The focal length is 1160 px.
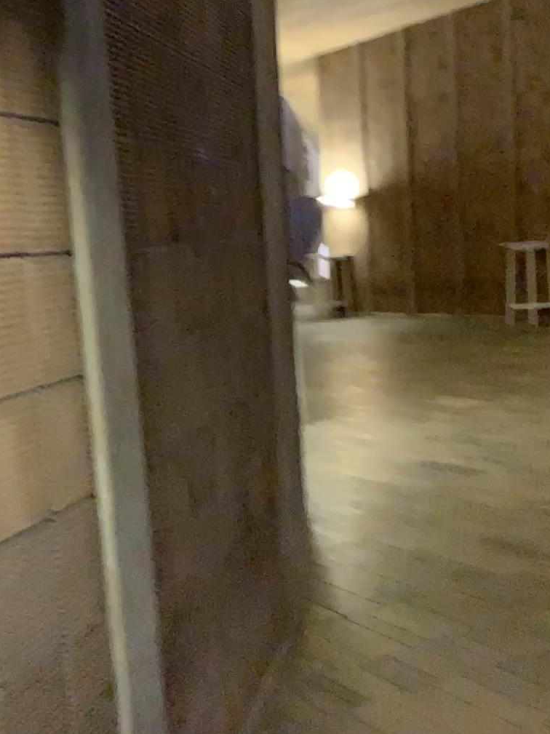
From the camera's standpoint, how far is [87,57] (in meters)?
2.45

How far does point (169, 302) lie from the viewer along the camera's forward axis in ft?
10.3

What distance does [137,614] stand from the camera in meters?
2.61

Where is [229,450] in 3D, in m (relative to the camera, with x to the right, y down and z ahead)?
(-0.15, 0.27, 3.78)

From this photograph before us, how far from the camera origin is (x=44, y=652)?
222cm

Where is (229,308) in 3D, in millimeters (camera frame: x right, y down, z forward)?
(-150, -189, 3792)

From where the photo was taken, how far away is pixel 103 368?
251 centimetres

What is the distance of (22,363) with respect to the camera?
7.15 feet

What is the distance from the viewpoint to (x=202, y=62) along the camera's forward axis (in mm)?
3555

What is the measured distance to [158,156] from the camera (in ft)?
10.2

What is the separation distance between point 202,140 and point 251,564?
60.9 inches

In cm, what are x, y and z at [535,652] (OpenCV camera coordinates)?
(92, 101, 413)

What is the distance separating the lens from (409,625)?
4468 millimetres
